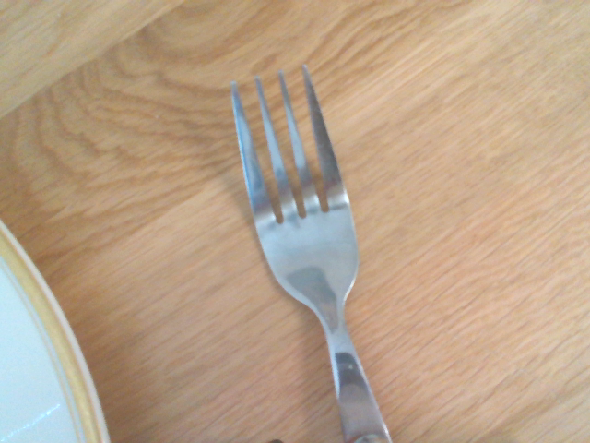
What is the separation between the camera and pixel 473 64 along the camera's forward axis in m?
0.170

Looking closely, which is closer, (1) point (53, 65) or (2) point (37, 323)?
(2) point (37, 323)

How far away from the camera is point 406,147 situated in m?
0.166

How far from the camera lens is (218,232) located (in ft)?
0.530

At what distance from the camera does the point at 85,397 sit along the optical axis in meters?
0.132

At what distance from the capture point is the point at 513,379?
0.155 metres

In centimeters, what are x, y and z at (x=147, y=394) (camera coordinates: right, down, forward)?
(-4.1, 4.9, 15.4)

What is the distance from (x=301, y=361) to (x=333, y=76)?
84mm

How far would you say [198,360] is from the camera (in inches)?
6.14

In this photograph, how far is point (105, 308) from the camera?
0.518ft

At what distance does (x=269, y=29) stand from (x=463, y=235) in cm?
8.5

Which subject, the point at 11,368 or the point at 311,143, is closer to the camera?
the point at 11,368

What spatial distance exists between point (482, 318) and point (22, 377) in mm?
120

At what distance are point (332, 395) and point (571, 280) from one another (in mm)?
74

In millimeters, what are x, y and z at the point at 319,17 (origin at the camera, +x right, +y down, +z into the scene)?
(7, -61, 172)

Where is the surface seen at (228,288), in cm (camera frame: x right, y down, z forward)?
(-1.9, 2.0, 15.9)

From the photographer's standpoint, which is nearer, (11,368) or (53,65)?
(11,368)

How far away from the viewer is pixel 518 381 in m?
0.154

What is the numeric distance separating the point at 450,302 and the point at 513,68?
73mm

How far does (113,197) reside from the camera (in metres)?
0.163

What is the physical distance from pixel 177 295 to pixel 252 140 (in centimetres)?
4.9
